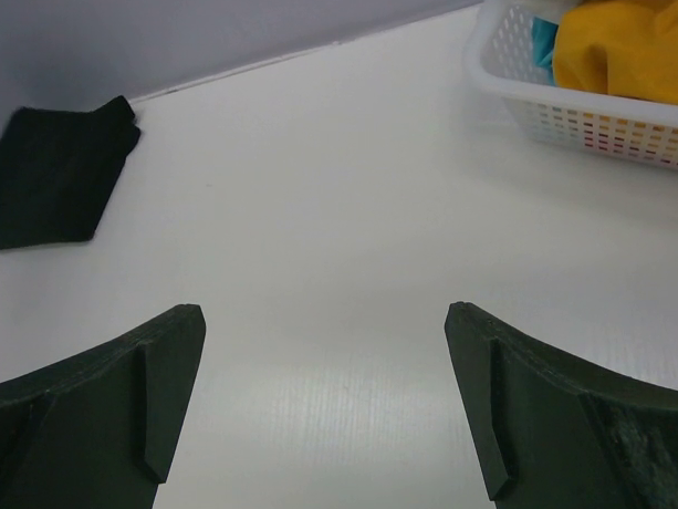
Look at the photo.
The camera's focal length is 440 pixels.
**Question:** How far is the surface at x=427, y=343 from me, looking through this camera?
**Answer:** around 35.0 cm

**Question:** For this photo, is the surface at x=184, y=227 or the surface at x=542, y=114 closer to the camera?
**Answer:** the surface at x=542, y=114

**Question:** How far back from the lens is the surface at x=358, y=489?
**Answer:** around 32.5 cm

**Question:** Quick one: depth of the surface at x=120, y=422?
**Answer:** around 9.4 cm

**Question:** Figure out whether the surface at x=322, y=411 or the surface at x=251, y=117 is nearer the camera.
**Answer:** the surface at x=322, y=411

